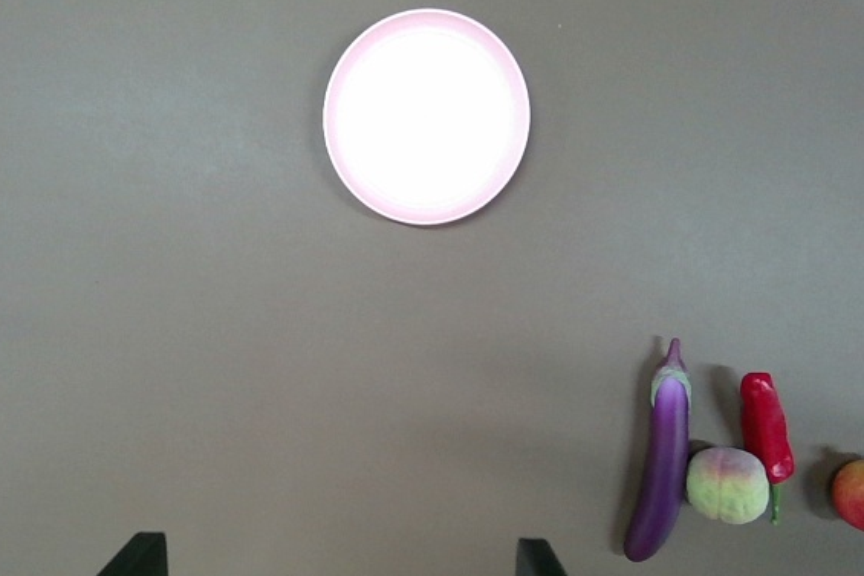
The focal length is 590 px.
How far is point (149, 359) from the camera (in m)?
0.640
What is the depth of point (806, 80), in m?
0.576
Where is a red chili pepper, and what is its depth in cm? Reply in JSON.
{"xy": [763, 417], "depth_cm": 60.5}
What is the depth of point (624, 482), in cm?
65.7
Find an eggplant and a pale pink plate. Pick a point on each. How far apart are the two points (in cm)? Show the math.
Eggplant: pixel (665, 472), depth ≈ 61.6 cm
Pale pink plate: pixel (427, 112), depth ≈ 57.5 cm
Gap in the image plane ≈ 44.0 cm
Depth gap = 61.6 − 57.5 = 4.1 cm
Straight-line distance = √(gap in the image plane² + depth gap²) = √(44.0² + 4.1²) = 44.2 cm
